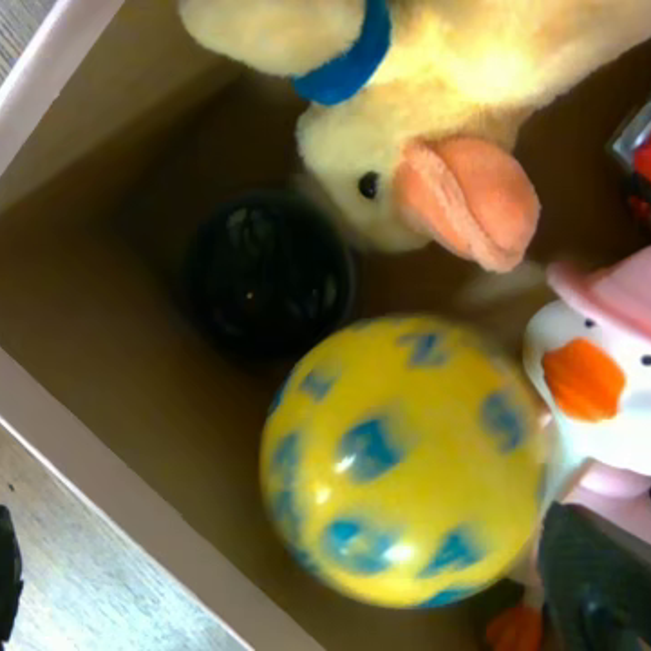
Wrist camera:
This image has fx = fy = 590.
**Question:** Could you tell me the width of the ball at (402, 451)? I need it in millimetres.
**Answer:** 64 mm, roughly.

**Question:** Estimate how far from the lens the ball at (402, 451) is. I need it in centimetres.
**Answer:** 12.1 cm from the camera.

